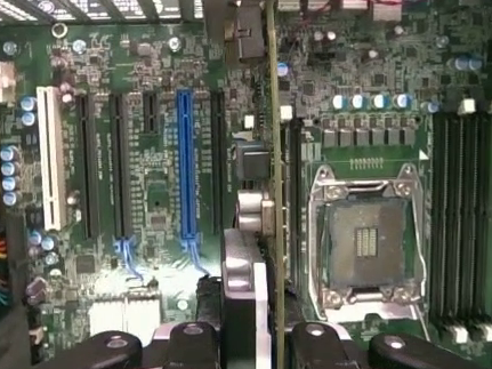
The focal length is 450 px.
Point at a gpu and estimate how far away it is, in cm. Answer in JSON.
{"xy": [252, 262], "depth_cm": 12.3}
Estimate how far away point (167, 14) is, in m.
0.255
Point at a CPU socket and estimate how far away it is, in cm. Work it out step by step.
Pixel: (365, 246)
Endpoints: (365, 180), (367, 315)
Size in the image = √((367 − 365)² + (315 − 180)²) = 135 px
Real size ≈ 8.7 cm
Depth = focal length × real size / size in the image = 450 × 8.7 / 135 = 29.0 cm
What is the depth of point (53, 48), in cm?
27.5
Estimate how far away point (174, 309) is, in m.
0.290
